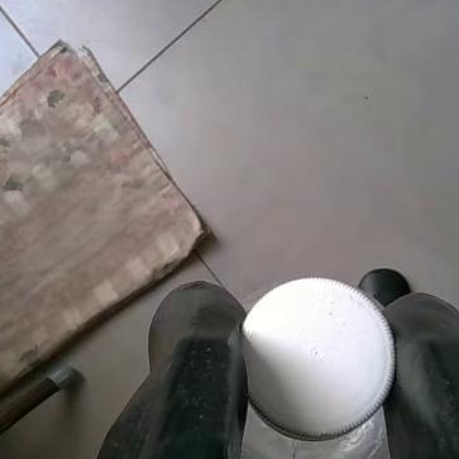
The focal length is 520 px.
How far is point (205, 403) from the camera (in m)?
0.06
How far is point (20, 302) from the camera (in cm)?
68.0
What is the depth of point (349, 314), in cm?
8.7
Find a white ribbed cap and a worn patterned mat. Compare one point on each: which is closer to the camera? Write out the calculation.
White ribbed cap: pixel (319, 355), depth: about 8.5 cm
Worn patterned mat: pixel (20, 225), depth: about 67.6 cm
Depths: 8.5 < 67.6
Answer: white ribbed cap
